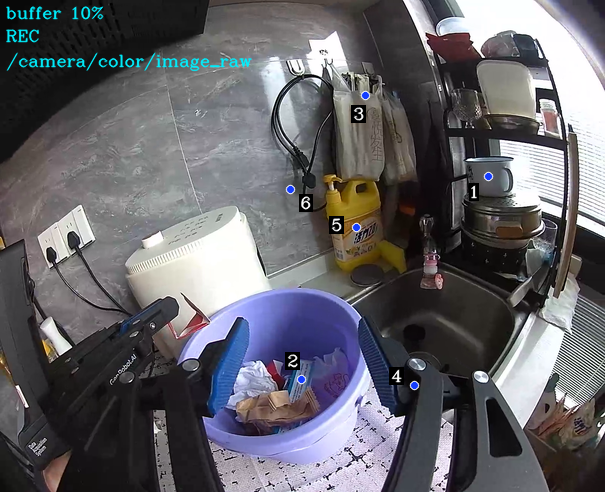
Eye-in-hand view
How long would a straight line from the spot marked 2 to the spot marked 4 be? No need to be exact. approximately 7 in
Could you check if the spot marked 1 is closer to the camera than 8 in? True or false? false
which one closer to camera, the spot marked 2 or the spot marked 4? the spot marked 4
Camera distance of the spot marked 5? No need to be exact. approximately 21 in
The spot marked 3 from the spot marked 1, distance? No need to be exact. approximately 13 in
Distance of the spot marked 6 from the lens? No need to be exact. approximately 21 in
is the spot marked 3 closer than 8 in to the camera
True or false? false
